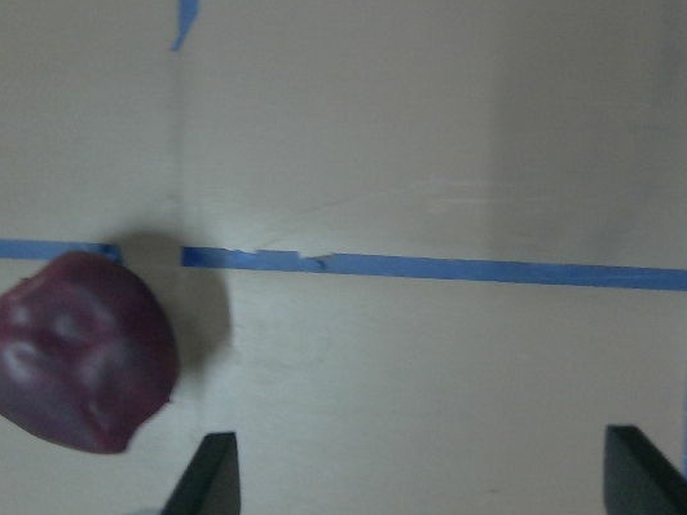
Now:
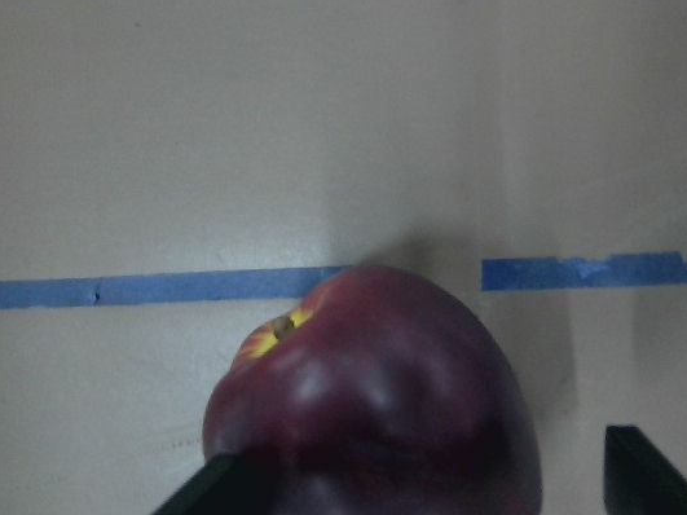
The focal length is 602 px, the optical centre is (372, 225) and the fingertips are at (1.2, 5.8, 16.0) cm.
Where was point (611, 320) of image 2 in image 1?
[257, 291]
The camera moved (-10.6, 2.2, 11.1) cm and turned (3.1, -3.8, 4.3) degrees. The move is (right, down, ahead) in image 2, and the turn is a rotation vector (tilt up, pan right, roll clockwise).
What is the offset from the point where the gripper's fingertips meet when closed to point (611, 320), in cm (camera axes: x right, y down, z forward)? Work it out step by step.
Same point in image 1: (257, 291)
Lens distortion: small
Corrected for the turn = (257, 291) rotated by (-3.1, 3.8, -4.3) degrees = (304, 330)
Disparity in x = 304 - 611 = -307 px
Pixels from centre = 304 - 372 = -68 px
Depth = (focal length * move right - pixels from centre * move ahead) / disparity = (602 * (-10.6) - (-68) * 11.1) / (-307) = (-6381.2 - (-754.8)) / (-307) = -5626.4 / (-307) = 18.3 cm
Right of the camera = (x - centre x) * depth / focal length = (611 - 372) * 18.3 / 602 = 7.3 cm
Down from the camera = (y - centre y) * depth / focal length = (320 - 225) * 18.3 / 602 = 2.9 cm
Offset = (right, down, depth) - fingertips = (7.3, 2.9, 18.3) - (1.2, 5.8, 16.0) = (6.1, -2.9, 2.3) cm
Between the fingers? no
